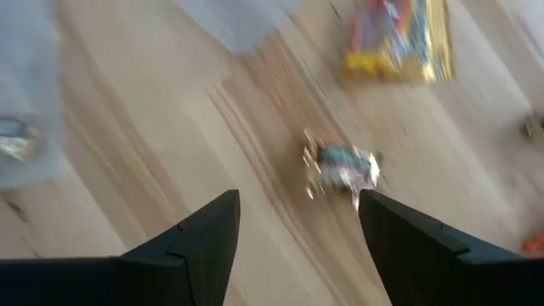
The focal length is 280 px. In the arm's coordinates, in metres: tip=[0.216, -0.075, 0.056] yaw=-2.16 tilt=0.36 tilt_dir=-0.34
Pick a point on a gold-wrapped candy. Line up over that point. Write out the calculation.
Gold-wrapped candy: at (342, 167)
Spot straight below the gripper: (303, 181)
Offset right in the picture ≈ 0.024 m
Offset up in the picture ≈ 0.010 m
Picture right, in the arm's axes = (cos(yaw), sin(yaw)) = (cos(-2.16), sin(-2.16)) = (-0.556, -0.831)
Picture up, in the arm's axes = (-sin(yaw), cos(yaw)) = (0.831, -0.556)
Move = offset right * picture right + offset up * picture up = 0.024 * (-0.556, -0.831) + 0.010 * (0.831, -0.556) = (-0.005, -0.026) m
Goal = tip + move = (0.216, -0.075) + (-0.005, -0.026) = (0.211, -0.101) m
Length of the move = sqrt((-0.005)^2 + (-0.026)^2) = 0.026 m
Lined up before the move (within 0.02 m)? 0.026 >= 0.02, so no
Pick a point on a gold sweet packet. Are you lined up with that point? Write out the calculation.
Gold sweet packet: at (399, 50)
Spot straight below the gripper: (303, 181)
Offset right in the picture ≈ 0.058 m
Offset up in the picture ≈ 0.081 m
Picture right, in the arm's axes = (cos(yaw), sin(yaw)) = (cos(-2.16), sin(-2.16)) = (-0.556, -0.831)
Picture up, in the arm's axes = (-sin(yaw), cos(yaw)) = (0.831, -0.556)
Move = offset right * picture right + offset up * picture up = 0.058 * (-0.556, -0.831) + 0.081 * (0.831, -0.556) = (0.035, -0.093) m
Goal = tip + move = (0.216, -0.075) + (0.035, -0.093) = (0.251, -0.168) m
Length of the move = sqrt(0.035^2 + (-0.093)^2) = 0.099 m
Lined up (within 0.02 m)? 0.099 >= 0.02, so no
